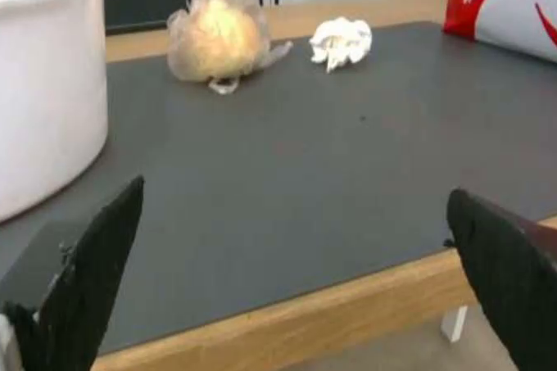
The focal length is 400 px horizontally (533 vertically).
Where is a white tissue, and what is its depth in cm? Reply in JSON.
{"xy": [341, 39], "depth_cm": 40.3}
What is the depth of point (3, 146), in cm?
19.2
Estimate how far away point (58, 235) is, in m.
0.093
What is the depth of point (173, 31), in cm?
37.5
